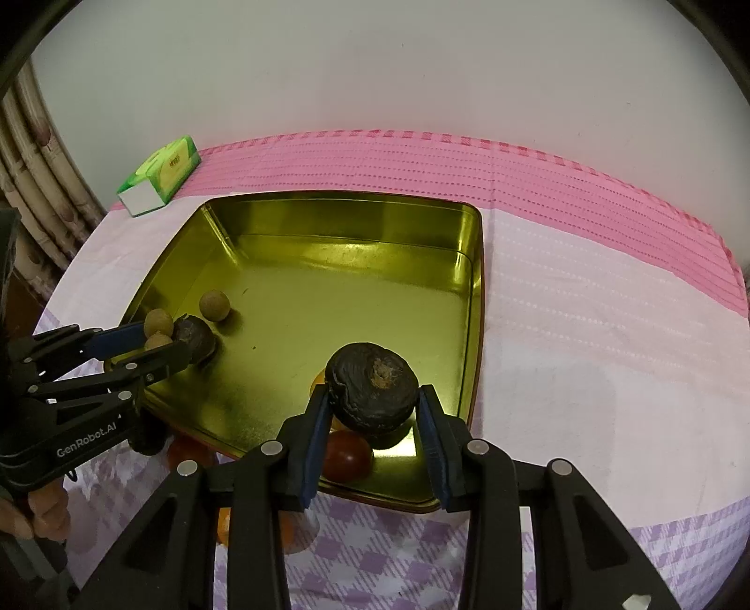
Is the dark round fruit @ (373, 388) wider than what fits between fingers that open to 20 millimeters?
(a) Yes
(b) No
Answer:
(a) Yes
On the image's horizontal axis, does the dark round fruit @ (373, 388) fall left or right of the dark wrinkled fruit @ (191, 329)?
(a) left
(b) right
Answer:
(b) right
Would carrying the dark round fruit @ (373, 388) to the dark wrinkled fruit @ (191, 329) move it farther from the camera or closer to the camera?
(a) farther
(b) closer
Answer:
(a) farther
